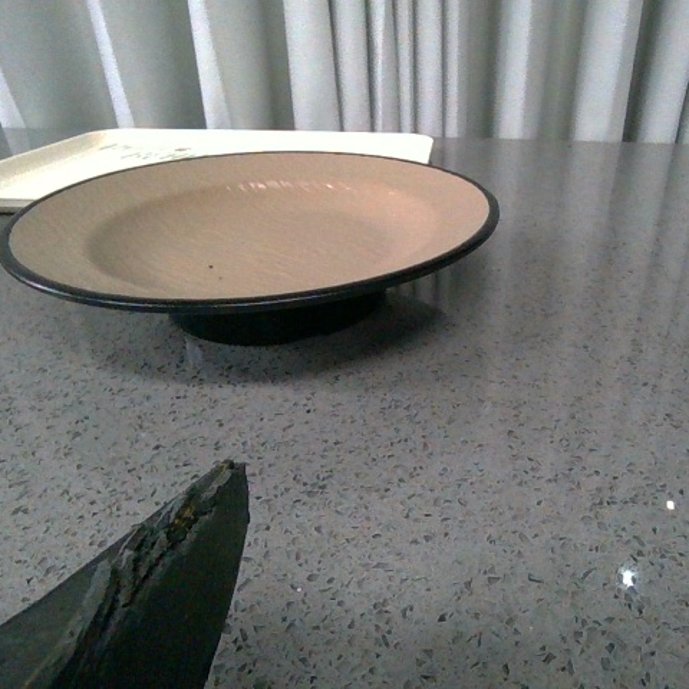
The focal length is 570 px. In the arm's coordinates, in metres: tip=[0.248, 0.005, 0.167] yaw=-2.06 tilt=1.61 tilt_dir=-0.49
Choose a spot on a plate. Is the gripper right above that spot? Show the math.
Plate: pixel (263, 223)
Going straight down, the gripper lands at: (463, 683)
Gap right in the picture: about -0.102 m
Gap up in the picture: about 0.253 m
Picture right, in the arm's axes = (cos(yaw), sin(yaw)) = (cos(-2.06), sin(-2.06)) = (-0.470, -0.883)
Picture up, in the arm's axes = (-sin(yaw), cos(yaw)) = (0.883, -0.470)
Move = gap right * picture right + gap up * picture up = -0.102 * (-0.470, -0.883) + 0.253 * (0.883, -0.470) = (0.271, -0.029) m
Target = tip + move = (0.248, 0.005) + (0.271, -0.029) = (0.519, -0.024) m
Distance to move = sqrt(0.271^2 + (-0.029)^2) = 0.273 m
Lined up (within 0.02 m)? 0.273 >= 0.02, so no
